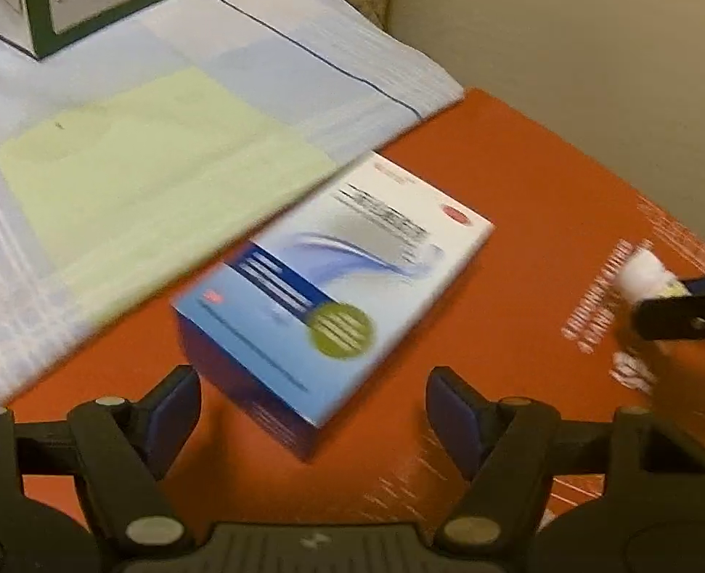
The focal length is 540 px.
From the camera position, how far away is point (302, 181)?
27.2 centimetres

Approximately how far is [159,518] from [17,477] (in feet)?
0.08

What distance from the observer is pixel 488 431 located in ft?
0.35

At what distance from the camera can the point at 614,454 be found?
0.08 metres

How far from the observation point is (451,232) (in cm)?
21.4

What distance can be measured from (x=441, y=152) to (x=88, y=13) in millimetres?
269

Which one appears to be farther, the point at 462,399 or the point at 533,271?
the point at 533,271

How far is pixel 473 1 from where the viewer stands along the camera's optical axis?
2.565 feet

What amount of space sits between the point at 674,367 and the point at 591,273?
0.225ft

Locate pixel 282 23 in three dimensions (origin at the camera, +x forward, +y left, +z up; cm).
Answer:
(37.7, 5.1, 20.0)

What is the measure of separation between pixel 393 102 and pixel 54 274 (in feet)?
0.74

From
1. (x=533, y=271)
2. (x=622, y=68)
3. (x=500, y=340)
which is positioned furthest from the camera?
(x=622, y=68)

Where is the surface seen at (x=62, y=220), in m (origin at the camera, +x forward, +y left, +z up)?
(0.232, 0.138, 0.030)

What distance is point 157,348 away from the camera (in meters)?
0.21

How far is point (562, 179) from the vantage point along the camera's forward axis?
318 millimetres

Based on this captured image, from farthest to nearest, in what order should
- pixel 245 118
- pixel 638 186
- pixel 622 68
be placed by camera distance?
pixel 638 186
pixel 622 68
pixel 245 118

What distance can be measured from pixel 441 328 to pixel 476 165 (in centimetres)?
12.1

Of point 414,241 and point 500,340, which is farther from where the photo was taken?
point 500,340

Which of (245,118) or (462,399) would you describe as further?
(245,118)

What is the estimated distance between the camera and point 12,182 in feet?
0.79

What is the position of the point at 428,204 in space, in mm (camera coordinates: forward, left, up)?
(221, -32, 34)

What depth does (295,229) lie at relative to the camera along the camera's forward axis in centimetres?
20.1

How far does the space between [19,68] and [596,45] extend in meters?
0.75
